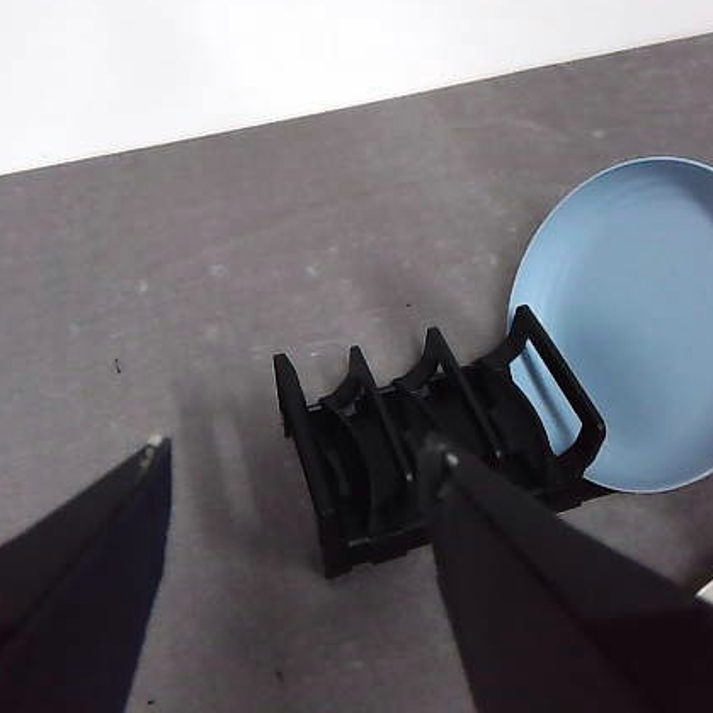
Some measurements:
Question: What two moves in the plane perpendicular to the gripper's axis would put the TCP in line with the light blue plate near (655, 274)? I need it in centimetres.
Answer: right: 22.5 cm, down: 8.2 cm

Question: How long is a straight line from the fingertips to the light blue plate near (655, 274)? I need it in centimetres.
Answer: 43.4 cm

